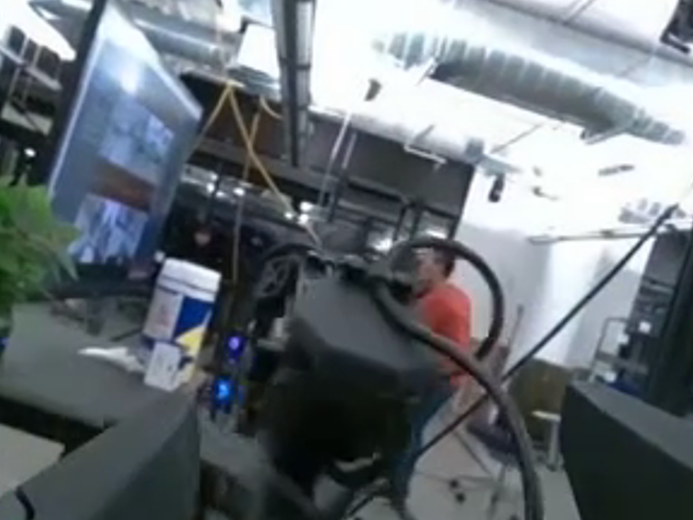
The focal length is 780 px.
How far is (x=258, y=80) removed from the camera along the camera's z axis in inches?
207.08

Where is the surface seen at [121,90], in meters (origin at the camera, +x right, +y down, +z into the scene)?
(-0.352, -0.264, 1.202)

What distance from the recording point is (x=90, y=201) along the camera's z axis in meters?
1.195

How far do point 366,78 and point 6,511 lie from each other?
512.2 cm

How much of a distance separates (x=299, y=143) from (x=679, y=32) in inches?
91.53

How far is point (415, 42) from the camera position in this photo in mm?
4487

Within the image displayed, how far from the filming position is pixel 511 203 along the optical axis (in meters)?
5.269

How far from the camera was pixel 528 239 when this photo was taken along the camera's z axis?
17.483 ft

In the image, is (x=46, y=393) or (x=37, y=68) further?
(x=37, y=68)

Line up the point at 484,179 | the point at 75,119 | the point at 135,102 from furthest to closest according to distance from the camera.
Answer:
the point at 484,179 → the point at 135,102 → the point at 75,119

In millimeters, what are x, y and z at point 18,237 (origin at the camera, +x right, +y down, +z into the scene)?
(-267, -18, 617)

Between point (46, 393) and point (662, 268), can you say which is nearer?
point (46, 393)

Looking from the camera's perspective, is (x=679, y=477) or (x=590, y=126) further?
(x=590, y=126)

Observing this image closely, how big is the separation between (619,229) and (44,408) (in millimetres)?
4734

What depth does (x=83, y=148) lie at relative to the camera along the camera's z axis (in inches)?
43.45

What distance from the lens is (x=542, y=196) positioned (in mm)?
5189

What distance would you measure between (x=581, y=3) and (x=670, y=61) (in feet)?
2.186

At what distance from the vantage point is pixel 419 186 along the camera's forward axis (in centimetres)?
524.4

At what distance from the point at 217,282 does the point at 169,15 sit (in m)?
3.946

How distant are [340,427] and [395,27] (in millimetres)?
4377

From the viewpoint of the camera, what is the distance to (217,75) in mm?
5251

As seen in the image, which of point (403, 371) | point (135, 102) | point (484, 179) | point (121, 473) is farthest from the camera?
point (484, 179)

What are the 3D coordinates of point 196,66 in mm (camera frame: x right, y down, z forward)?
(-1018, -1300, 5215)
